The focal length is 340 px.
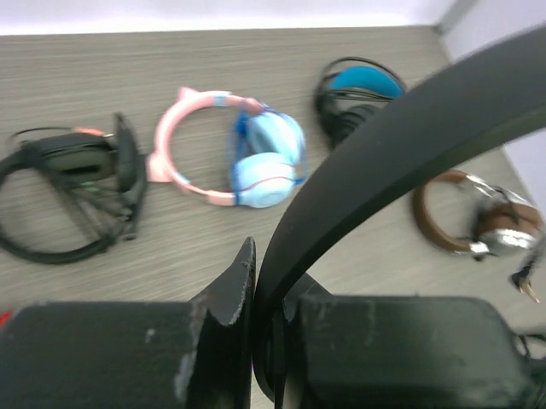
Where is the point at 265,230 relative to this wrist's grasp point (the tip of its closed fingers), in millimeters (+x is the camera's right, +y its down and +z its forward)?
(-8, 17, 335)

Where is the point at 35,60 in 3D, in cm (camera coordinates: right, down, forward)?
(-34.2, -20.9, 47.6)

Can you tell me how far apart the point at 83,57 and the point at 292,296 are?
563 mm

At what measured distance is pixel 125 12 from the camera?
51.8 centimetres

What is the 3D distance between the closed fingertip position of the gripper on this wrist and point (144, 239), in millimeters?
326

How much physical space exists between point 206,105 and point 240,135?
0.070 meters

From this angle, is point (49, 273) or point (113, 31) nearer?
point (49, 273)

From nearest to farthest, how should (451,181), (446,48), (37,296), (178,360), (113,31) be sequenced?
(178,360)
(37,296)
(113,31)
(451,181)
(446,48)

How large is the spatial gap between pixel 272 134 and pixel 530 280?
0.536 metres

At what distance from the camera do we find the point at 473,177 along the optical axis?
1.943 ft

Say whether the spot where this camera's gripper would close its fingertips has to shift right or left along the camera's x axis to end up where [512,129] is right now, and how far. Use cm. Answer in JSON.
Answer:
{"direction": "right", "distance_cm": 4.0}

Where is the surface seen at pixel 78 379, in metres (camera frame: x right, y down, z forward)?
(-0.017, 0.015, 0.029)

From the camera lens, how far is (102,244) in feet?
1.280

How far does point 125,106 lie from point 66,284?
10.24 inches

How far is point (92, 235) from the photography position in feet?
1.353

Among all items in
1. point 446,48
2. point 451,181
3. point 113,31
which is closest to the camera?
point 113,31

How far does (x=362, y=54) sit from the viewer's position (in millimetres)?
686

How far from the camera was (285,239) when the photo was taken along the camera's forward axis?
0.084 meters

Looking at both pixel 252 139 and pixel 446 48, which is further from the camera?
pixel 446 48

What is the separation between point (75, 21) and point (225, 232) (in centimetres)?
39.6

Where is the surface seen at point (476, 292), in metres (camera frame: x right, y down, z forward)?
(0.337, 0.144, 0.552)

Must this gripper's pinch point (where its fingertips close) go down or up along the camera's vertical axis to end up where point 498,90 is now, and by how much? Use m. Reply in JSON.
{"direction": "up", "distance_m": 0.037}

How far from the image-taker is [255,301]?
0.093 m

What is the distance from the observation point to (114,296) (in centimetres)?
39.8

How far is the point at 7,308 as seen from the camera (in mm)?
364

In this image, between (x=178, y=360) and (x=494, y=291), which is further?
(x=494, y=291)

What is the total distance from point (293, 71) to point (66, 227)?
450mm
